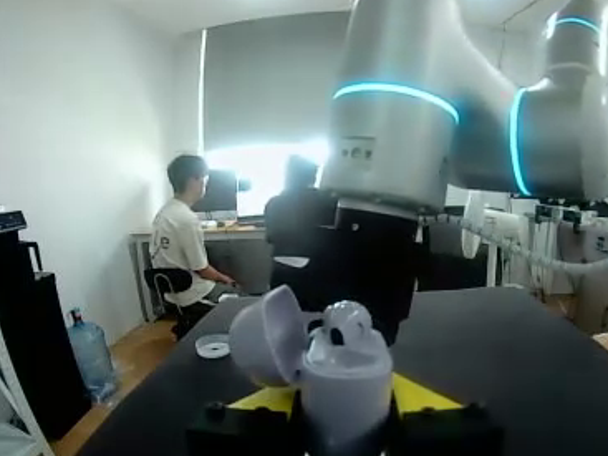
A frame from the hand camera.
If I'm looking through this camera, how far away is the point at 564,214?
about 5.8 feet
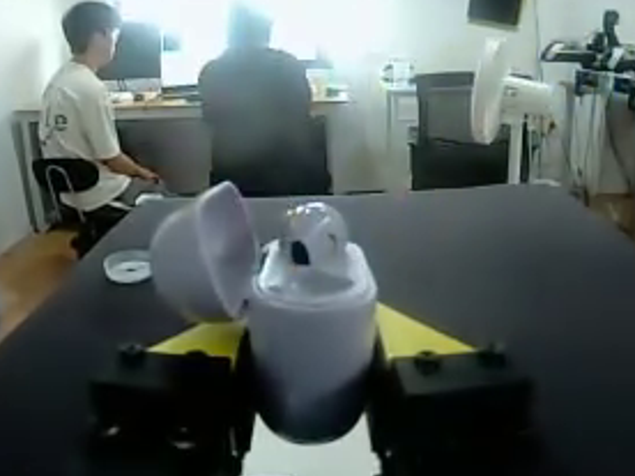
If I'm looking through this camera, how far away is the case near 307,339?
about 0.3 feet
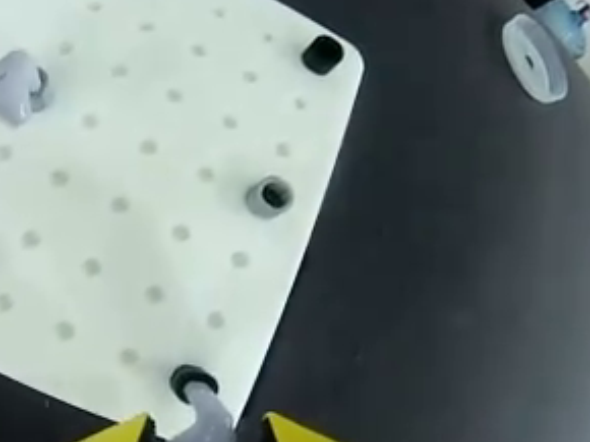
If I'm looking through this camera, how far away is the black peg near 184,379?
about 0.4 feet
